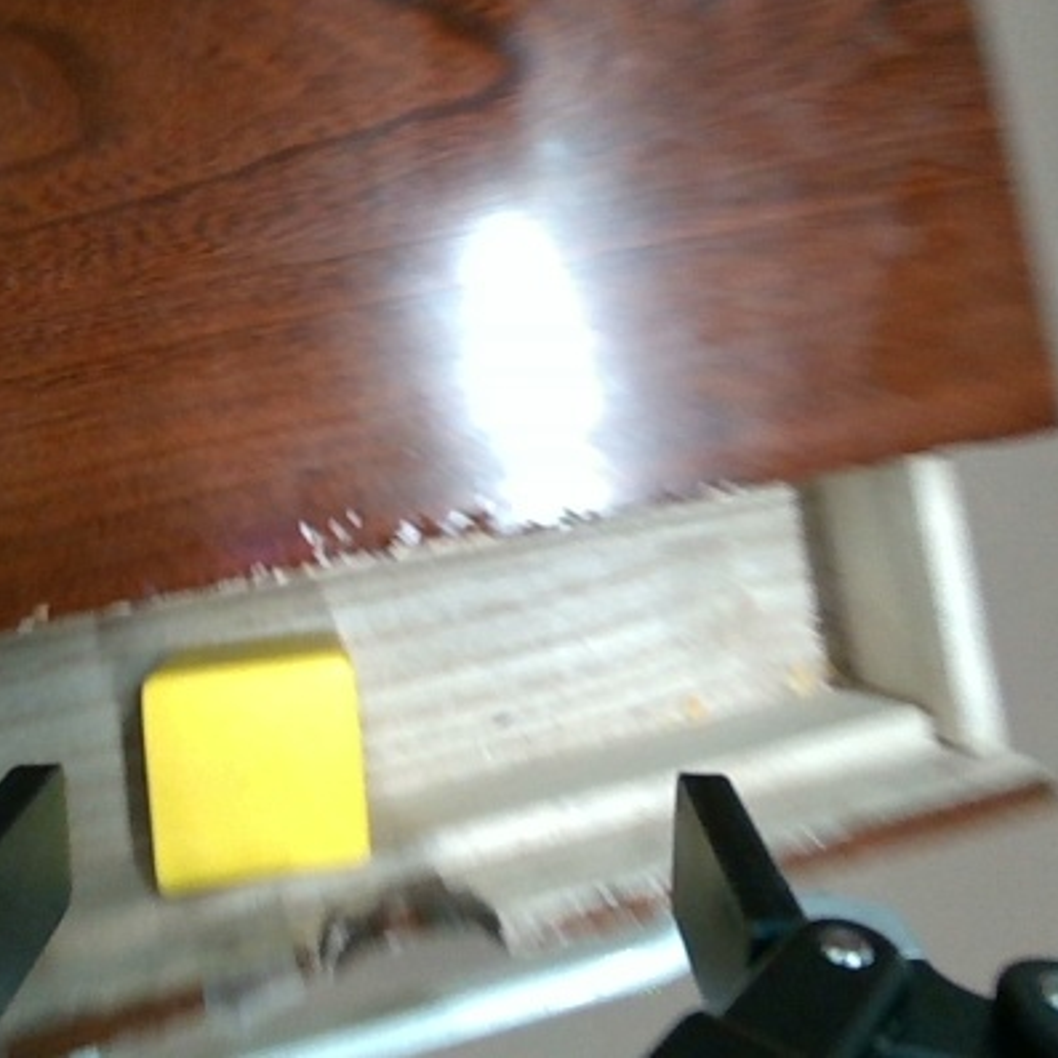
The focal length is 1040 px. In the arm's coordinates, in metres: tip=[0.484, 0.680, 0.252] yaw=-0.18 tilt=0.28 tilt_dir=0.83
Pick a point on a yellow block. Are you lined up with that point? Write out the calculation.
Yellow block: pixel (257, 758)
Going straight down, the gripper lands at: (347, 711)
Error right in the image ≈ -0.021 m
Error up in the image ≈ -0.011 m
Image right, in the arm's axes = (cos(yaw), sin(yaw)) = (cos(-0.18), sin(-0.18)) = (0.984, -0.179)
Image up, in the arm's axes = (-sin(yaw), cos(yaw)) = (0.179, 0.984)
Move = error right × image right + error up × image up = -0.021 × (0.984, -0.179) + (-0.011) × (0.179, 0.984) = (-0.023, -0.007) m
New position = tip + move = (0.484, 0.680) + (-0.023, -0.007) = (0.461, 0.673) m
Distance to move = √((-0.023)² + (-0.007)²) = 0.024 m
Lined up (within 0.02 m)? 0.024 ≥ 0.02, so no
